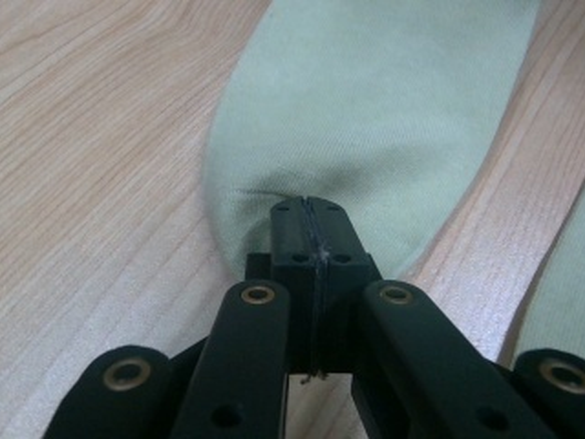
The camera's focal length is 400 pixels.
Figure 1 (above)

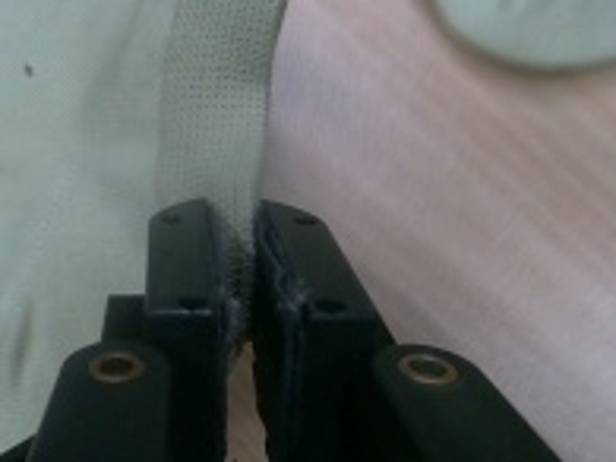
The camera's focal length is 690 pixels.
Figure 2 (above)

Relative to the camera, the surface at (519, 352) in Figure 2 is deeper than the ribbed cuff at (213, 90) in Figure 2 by 3.1 cm.
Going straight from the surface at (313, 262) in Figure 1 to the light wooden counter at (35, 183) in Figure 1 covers 9.8 cm.
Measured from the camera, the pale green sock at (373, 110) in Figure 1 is 11.7 cm away.
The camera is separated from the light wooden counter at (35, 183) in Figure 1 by 11.9 cm.
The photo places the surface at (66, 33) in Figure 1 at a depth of 14.6 cm.
